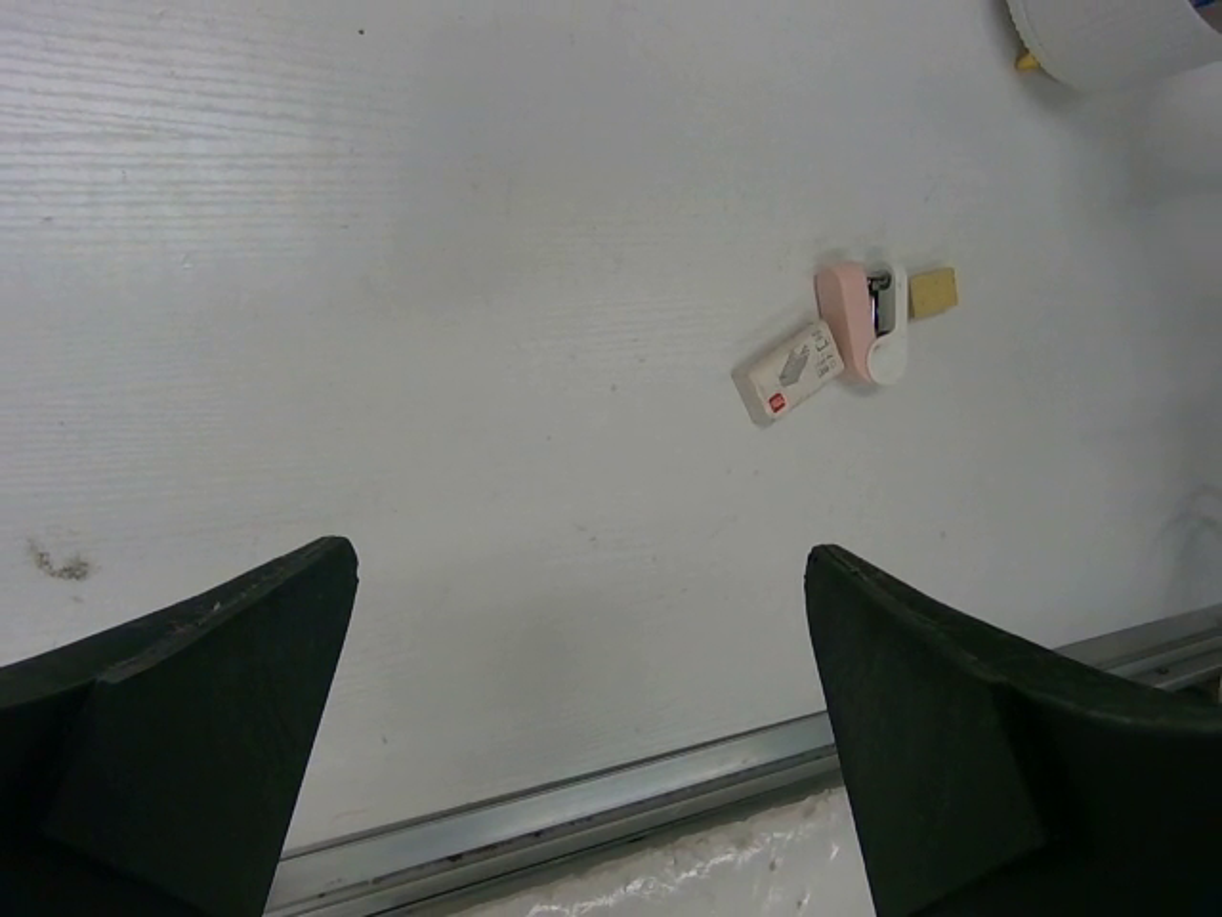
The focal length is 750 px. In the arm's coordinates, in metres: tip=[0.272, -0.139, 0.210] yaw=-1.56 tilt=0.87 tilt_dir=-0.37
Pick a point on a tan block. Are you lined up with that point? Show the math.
Tan block: at (934, 291)
Going straight down, the gripper lands at: (411, 471)
Error right in the image: about 0.280 m
Error up in the image: about 0.092 m
Image right, in the arm's axes = (cos(yaw), sin(yaw)) = (cos(-1.56), sin(-1.56)) = (0.011, -1.000)
Image up, in the arm's axes = (-sin(yaw), cos(yaw)) = (1.000, 0.011)
Move = error right * image right + error up * image up = 0.280 * (0.011, -1.000) + 0.092 * (1.000, 0.011) = (0.095, -0.279) m
Goal = tip + move = (0.272, -0.139) + (0.095, -0.279) = (0.367, -0.418) m
Distance to move = sqrt(0.095^2 + (-0.279)^2) = 0.295 m
Lined up (within 0.02 m)? 0.295 >= 0.02, so no
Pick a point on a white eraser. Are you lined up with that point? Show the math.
White eraser: at (789, 373)
Going straight down, the gripper lands at: (411, 471)
Error right in the image: about 0.183 m
Error up in the image: about 0.045 m
Image right, in the arm's axes = (cos(yaw), sin(yaw)) = (cos(-1.56), sin(-1.56)) = (0.011, -1.000)
Image up, in the arm's axes = (-sin(yaw), cos(yaw)) = (1.000, 0.011)
Move = error right * image right + error up * image up = 0.183 * (0.011, -1.000) + 0.045 * (1.000, 0.011) = (0.047, -0.183) m
Goal = tip + move = (0.272, -0.139) + (0.047, -0.183) = (0.319, -0.322) m
Distance to move = sqrt(0.047^2 + (-0.183)^2) = 0.189 m
Lined up (within 0.02 m)? 0.189 >= 0.02, so no
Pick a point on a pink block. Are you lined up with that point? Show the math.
Pink block: at (844, 306)
Going straight down, the gripper lands at: (411, 471)
Error right in the image: about 0.209 m
Error up in the image: about 0.079 m
Image right, in the arm's axes = (cos(yaw), sin(yaw)) = (cos(-1.56), sin(-1.56)) = (0.011, -1.000)
Image up, in the arm's axes = (-sin(yaw), cos(yaw)) = (1.000, 0.011)
Move = error right * image right + error up * image up = 0.209 * (0.011, -1.000) + 0.079 * (1.000, 0.011) = (0.081, -0.208) m
Goal = tip + move = (0.272, -0.139) + (0.081, -0.208) = (0.353, -0.347) m
Distance to move = sqrt(0.081^2 + (-0.208)^2) = 0.223 m
Lined up (within 0.02 m)? 0.223 >= 0.02, so no
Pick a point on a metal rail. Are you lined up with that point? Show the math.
Metal rail: at (631, 803)
Going straight down, the gripper lands at: (411, 471)
Error right in the image: about 0.113 m
Error up in the image: about -0.181 m
Image right, in the arm's axes = (cos(yaw), sin(yaw)) = (cos(-1.56), sin(-1.56)) = (0.011, -1.000)
Image up, in the arm's axes = (-sin(yaw), cos(yaw)) = (1.000, 0.011)
Move = error right * image right + error up * image up = 0.113 * (0.011, -1.000) + (-0.181) * (1.000, 0.011) = (-0.180, -0.115) m
Goal = tip + move = (0.272, -0.139) + (-0.180, -0.115) = (0.092, -0.254) m
Distance to move = sqrt((-0.180)^2 + (-0.115)^2) = 0.214 m
Lined up (within 0.02 m)? 0.214 >= 0.02, so no
